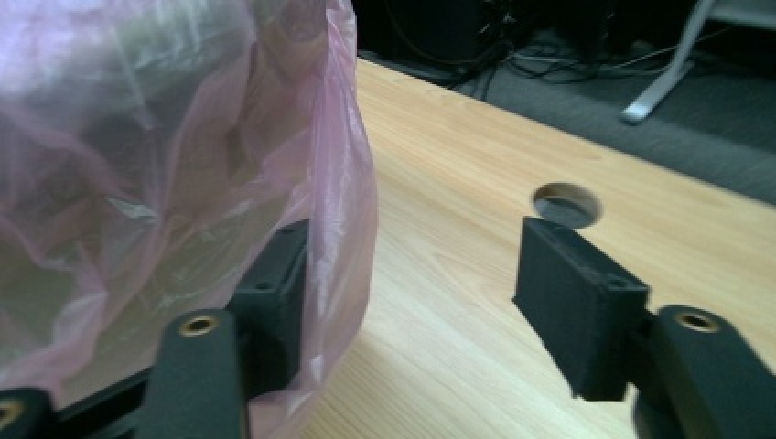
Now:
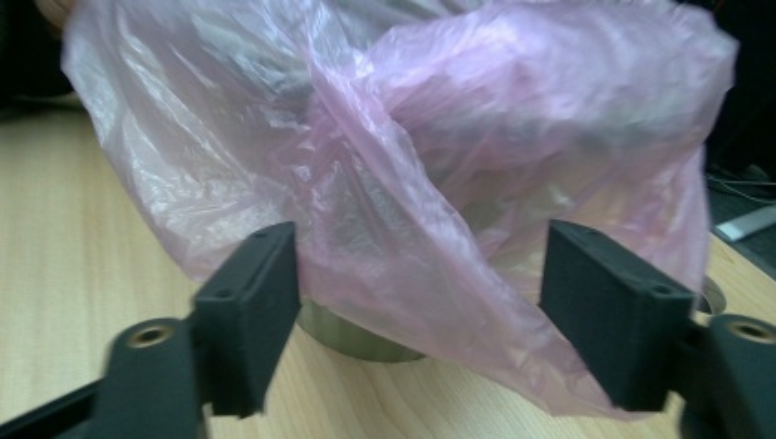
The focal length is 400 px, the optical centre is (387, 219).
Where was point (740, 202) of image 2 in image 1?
[638, 80]
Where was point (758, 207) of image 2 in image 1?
[654, 78]
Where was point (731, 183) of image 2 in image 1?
[625, 65]
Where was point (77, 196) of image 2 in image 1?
out of view
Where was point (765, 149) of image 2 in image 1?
[640, 22]
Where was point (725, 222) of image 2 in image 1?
[632, 103]
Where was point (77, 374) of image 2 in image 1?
out of view
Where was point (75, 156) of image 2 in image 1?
out of view
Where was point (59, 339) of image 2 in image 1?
out of view
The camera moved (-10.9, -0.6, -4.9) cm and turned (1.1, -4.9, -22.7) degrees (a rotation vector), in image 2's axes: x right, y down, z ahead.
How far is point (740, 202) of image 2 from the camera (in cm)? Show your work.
Same point in image 1: (638, 80)
Lens distortion: small
Corrected for the turn = (638, 80) rotated by (-1.1, 4.9, 22.7) degrees = (722, 200)
Shift in x = 722 − 740 = -18 px
Pixels from centre = 722 − 387 = 335 px
Depth = (focal length × move right − pixels from centre × move ahead) / shift = (400 × (-10.9) − 335 × (-4.9)) / (-18) = (-4360 − (-1641.5)) / (-18) = -2718.5 / (-18) = 151.0 cm
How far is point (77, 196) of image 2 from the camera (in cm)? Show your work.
Same point in image 1: out of view, so can't triangulate
Estimated depth ≈ 31.4 cm
